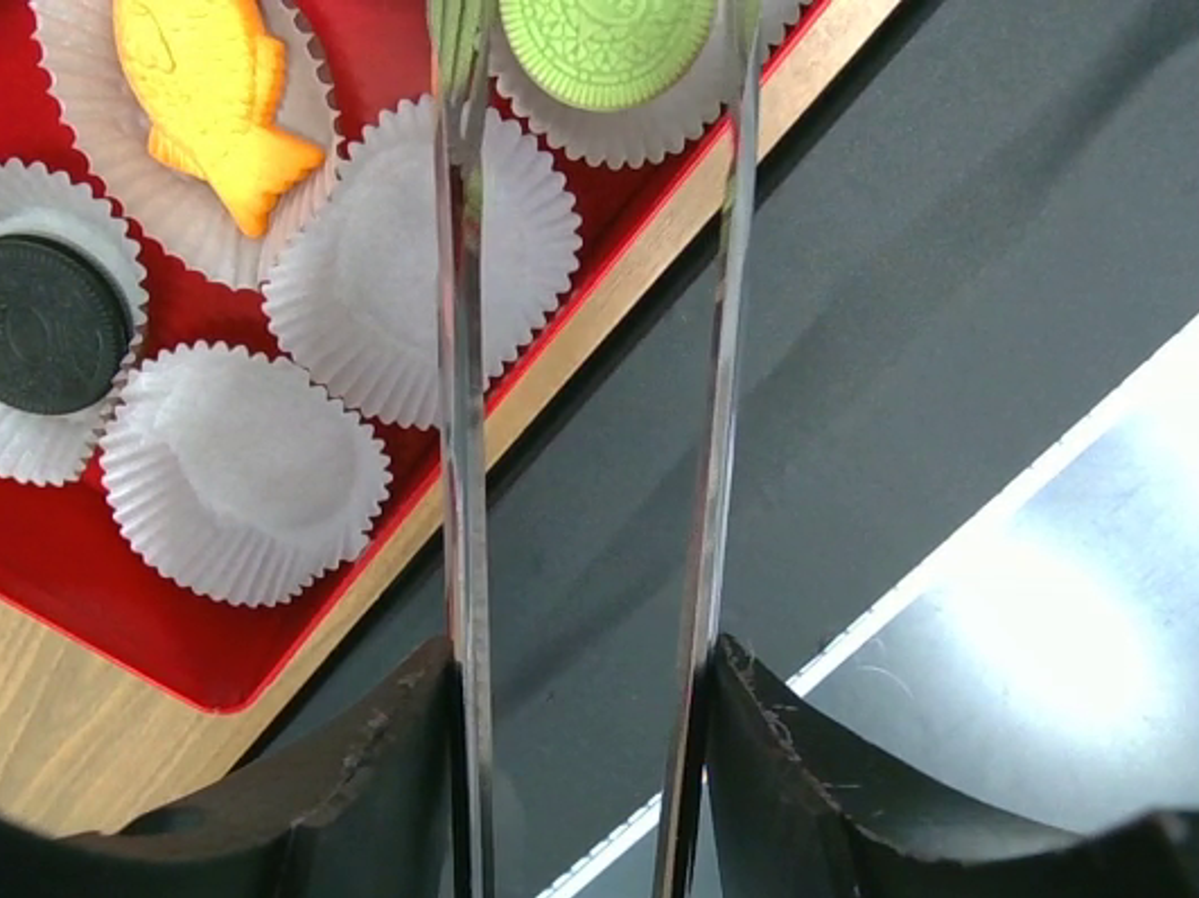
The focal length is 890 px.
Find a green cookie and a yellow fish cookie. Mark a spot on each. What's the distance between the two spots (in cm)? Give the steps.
Green cookie: at (606, 46), depth ~ 20.5 cm
Yellow fish cookie: at (211, 91), depth ~ 20.6 cm
Difference in the image plane ~ 9.4 cm
Depth difference = 20.6 - 20.5 = 0.1 cm
Distance = sqrt(difference in the image plane**2 + depth difference**2) = sqrt(9.4**2 + 0.1**2) = 9.4 cm
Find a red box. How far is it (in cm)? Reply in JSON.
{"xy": [19, 562], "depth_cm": 22.1}
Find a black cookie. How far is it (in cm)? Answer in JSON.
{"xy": [32, 323], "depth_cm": 22.9}
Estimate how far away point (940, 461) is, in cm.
26.9
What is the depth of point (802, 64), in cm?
22.3
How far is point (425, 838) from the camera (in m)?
0.117
